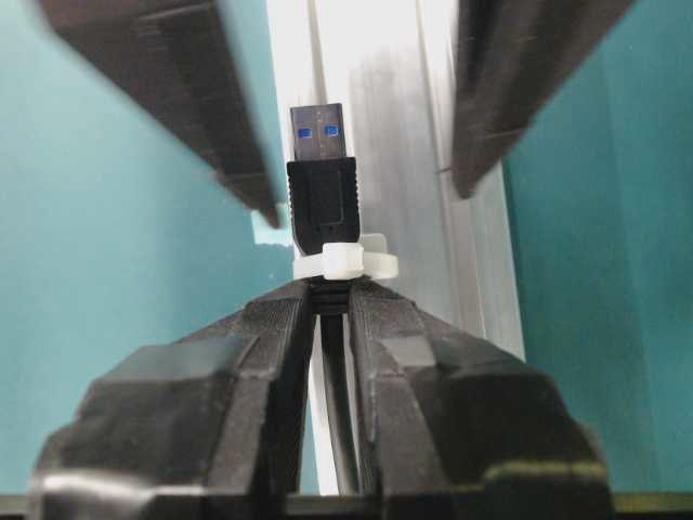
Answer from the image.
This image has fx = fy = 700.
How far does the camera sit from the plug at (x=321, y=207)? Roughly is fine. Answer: That's 15 cm.
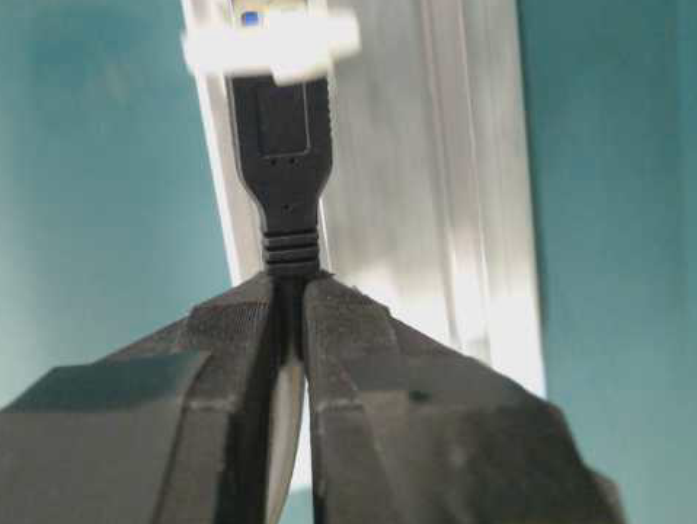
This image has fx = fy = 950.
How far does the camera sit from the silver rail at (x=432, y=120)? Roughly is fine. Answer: That's 19 cm.
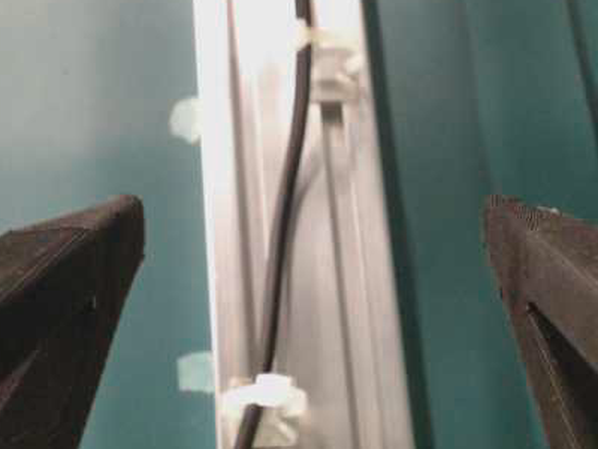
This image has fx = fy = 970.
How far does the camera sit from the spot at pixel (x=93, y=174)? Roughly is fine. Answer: That's 35 cm.
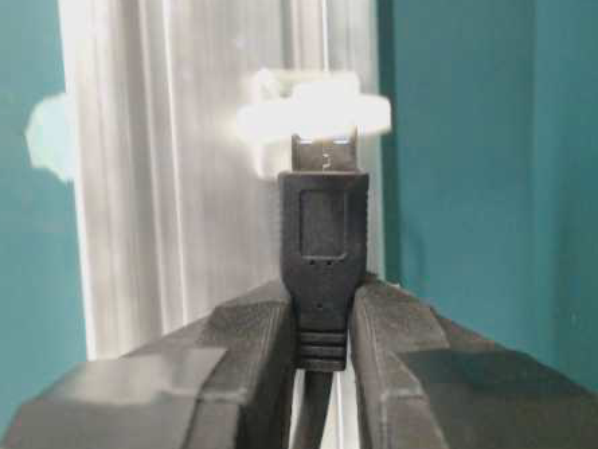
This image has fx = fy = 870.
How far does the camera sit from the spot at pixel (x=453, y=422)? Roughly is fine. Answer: That's 8 cm.
